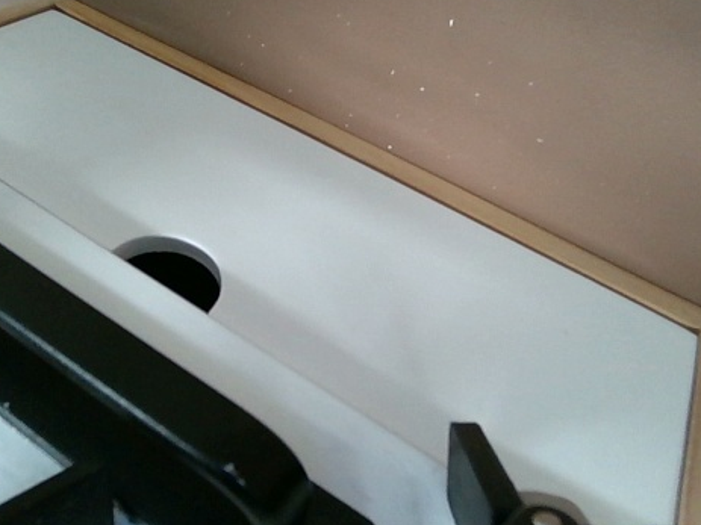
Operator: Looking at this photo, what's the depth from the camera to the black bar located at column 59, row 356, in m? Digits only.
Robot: 0.126
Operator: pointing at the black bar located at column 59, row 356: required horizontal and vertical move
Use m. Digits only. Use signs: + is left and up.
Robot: (+0.046, +0.035)
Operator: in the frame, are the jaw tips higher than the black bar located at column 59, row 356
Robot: no
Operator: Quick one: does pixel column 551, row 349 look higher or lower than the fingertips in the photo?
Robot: higher
